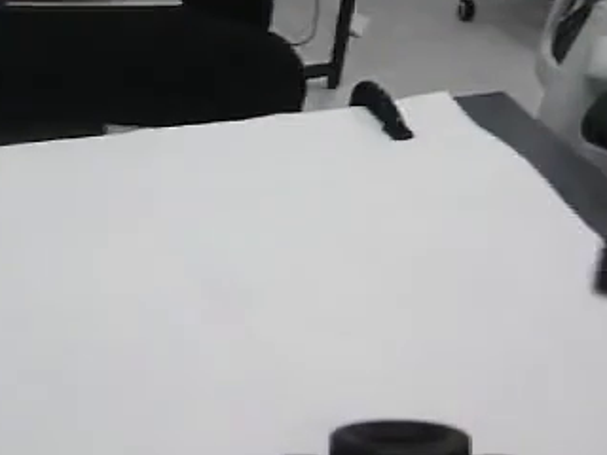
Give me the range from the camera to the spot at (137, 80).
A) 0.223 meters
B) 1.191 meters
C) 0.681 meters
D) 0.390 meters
B
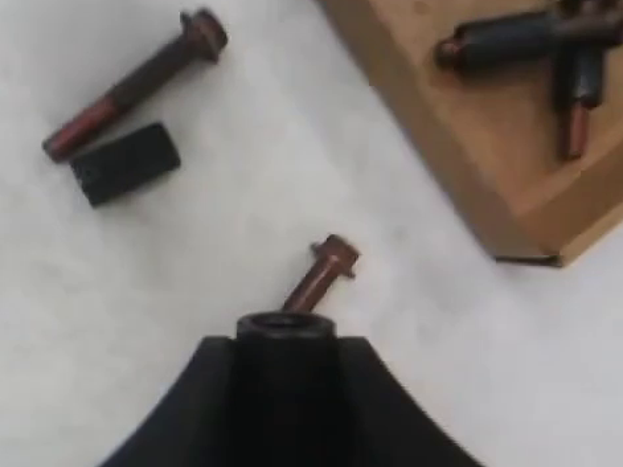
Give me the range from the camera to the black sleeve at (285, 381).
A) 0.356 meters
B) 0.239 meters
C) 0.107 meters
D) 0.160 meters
C
